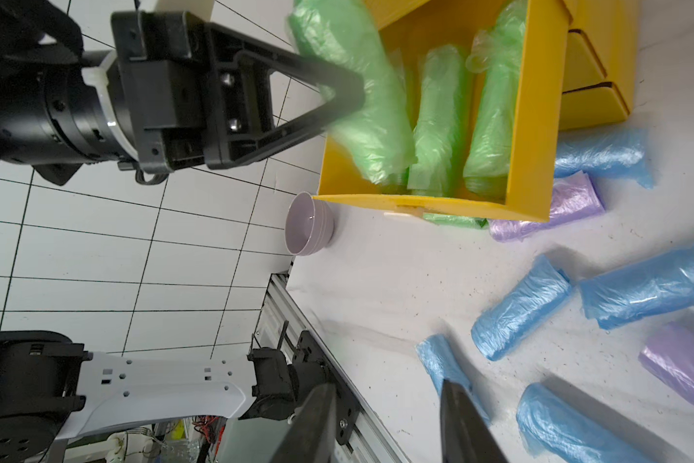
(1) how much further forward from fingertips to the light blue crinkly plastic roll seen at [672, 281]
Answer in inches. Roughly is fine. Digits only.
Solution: 5
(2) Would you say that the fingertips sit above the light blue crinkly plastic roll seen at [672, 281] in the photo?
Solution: no
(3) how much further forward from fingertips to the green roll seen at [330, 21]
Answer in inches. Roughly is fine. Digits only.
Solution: 5
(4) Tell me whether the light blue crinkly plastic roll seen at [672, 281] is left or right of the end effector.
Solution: right
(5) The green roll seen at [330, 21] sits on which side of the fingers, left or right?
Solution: left
